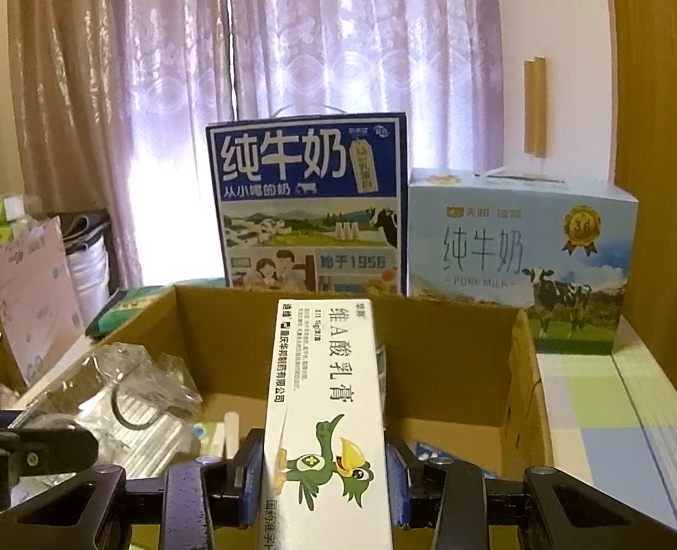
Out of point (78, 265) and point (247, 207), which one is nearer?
point (247, 207)

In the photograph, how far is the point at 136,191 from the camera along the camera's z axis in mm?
1517

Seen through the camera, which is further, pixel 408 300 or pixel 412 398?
pixel 412 398

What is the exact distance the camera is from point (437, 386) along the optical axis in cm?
40.7

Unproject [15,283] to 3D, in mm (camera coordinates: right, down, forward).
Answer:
(-851, -2, 1006)

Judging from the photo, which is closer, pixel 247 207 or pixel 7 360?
pixel 247 207

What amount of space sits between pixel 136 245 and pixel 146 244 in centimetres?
4.0

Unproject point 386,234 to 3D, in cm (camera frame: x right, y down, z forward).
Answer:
(5.4, -4.6, 51.8)

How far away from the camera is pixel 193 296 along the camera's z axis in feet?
1.441

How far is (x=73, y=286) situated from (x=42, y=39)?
41.03 inches

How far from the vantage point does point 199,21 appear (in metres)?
1.306

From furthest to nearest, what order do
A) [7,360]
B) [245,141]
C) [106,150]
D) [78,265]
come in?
1. [106,150]
2. [78,265]
3. [7,360]
4. [245,141]

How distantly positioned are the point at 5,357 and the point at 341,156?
104.7 centimetres

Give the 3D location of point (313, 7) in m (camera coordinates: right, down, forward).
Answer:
(-0.072, -0.855, 1.288)

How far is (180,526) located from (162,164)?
1.595 meters

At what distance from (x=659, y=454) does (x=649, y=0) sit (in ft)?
1.949

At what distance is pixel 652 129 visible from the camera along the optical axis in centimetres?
52.9

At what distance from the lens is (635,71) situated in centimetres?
50.5

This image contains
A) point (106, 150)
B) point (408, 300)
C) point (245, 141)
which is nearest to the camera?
point (408, 300)

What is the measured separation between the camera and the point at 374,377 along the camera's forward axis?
0.144 metres

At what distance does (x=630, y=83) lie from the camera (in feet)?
1.685

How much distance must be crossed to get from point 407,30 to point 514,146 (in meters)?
0.488

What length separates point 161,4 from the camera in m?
1.299
